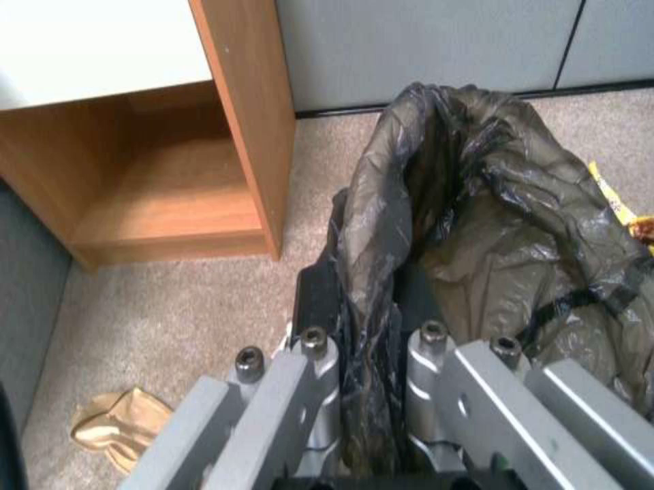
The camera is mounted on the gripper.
Question: What is the range offset of the surface at (494, 24) behind the surface at (254, 77)?
Answer: 12.4cm

Question: Need depth of the surface at (602, 111) from the camera.
Answer: 67.8cm

Question: Calculate the distance from the surface at (208, 124) to the surface at (254, 77).
Answer: 27.1cm

Question: Is the camera closer to the surface at (434, 29) than to the surface at (342, 103)?
Answer: yes

